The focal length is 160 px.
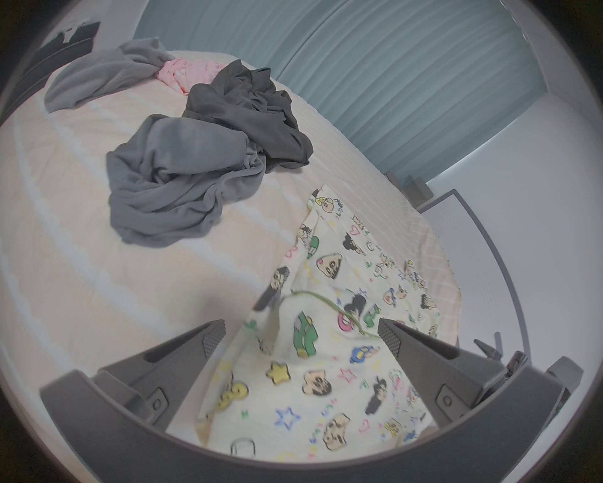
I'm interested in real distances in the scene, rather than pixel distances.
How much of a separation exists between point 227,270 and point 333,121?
1462 mm

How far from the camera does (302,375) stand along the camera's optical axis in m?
0.135

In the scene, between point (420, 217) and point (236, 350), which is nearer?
point (236, 350)

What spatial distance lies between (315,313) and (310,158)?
1.190 ft

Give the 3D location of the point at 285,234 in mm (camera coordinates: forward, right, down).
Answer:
(215, -21, -9)

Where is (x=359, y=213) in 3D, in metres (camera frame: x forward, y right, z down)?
(0.413, 0.153, -0.075)

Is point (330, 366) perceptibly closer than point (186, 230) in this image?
No

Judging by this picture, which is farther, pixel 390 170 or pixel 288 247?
pixel 390 170

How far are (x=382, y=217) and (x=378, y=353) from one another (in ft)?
1.462

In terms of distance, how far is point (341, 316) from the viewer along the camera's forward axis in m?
0.195

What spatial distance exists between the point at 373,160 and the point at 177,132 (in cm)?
164.7

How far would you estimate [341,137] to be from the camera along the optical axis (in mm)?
844

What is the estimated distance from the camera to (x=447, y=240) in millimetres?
977

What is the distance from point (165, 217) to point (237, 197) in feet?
0.299

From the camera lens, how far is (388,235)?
48.7 cm

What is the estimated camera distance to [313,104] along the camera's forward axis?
105.1 cm

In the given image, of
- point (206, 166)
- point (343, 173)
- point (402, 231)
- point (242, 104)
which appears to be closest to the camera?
point (206, 166)

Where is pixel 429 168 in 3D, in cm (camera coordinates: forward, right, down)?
(131.5, 132.5, -74.9)

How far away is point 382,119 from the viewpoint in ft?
3.472

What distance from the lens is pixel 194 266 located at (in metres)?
0.131

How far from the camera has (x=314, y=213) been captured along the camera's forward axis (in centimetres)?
26.1

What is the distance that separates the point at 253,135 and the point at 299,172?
154 mm

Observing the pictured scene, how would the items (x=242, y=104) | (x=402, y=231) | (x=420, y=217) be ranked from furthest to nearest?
(x=420, y=217) → (x=402, y=231) → (x=242, y=104)
